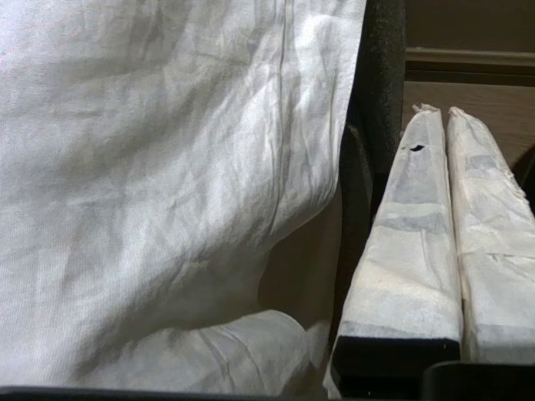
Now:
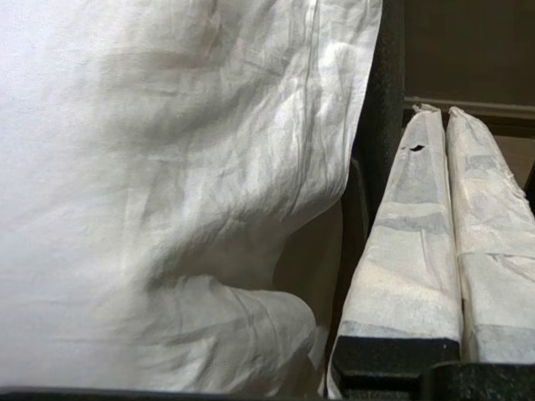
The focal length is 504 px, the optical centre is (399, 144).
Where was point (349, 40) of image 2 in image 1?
[332, 11]
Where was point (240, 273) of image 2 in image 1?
[212, 309]
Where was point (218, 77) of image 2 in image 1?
[160, 80]
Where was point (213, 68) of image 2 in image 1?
[153, 69]
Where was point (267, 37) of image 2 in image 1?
[226, 17]
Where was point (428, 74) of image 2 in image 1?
[429, 22]
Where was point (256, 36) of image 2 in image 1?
[212, 18]
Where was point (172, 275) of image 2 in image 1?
[111, 349]
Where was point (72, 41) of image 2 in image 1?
out of view
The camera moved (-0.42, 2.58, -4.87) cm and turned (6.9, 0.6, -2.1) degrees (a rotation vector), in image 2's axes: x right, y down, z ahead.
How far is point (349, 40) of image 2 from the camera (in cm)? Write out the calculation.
Same point in image 1: (332, 11)
Lens distortion: small
Corrected for the turn = (332, 11) rotated by (-6.9, -0.6, 2.1) degrees = (332, 72)
Disparity in y = 72 - 40 = 32 px
Pixels from centre = 72 - 144 = -72 px
Depth = (focal length * move down - pixels from centre * move ahead) / disparity = (504 * 2.58 - (-72) * (-4.87)) / 32 = (1300.32 - 350.64) / 32 = 949.68 / 32 = 29.7 cm
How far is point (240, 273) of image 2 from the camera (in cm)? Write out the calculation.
Same point in image 1: (212, 309)
Lens distortion: small
Corrected for the turn = (212, 309) rotated by (-6.9, -0.6, 2.1) degrees = (189, 373)
Disparity in y = 373 - 273 = 100 px
Pixels from centre = 373 - 144 = 229 px
Depth = (focal length * move down - pixels from centre * move ahead) / disparity = (504 * 2.58 - 229 * (-4.87)) / 100 = (1300.32 - (-1115.23)) / 100 = 2415.55 / 100 = 24.2 cm
